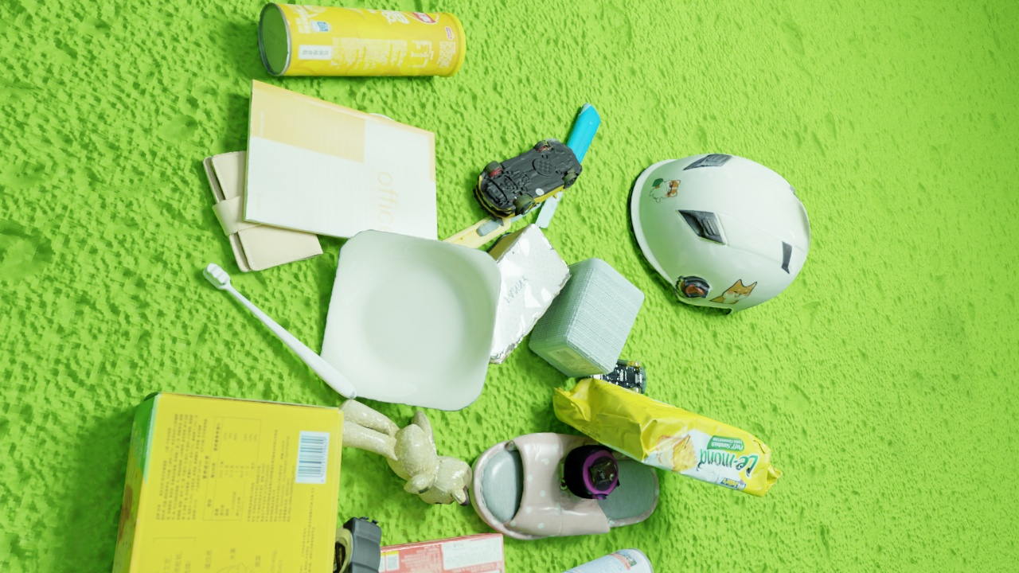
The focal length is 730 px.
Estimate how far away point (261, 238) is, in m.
0.68
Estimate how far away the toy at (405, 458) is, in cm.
70.4
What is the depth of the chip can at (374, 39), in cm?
77.5
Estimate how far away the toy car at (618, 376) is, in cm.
90.5
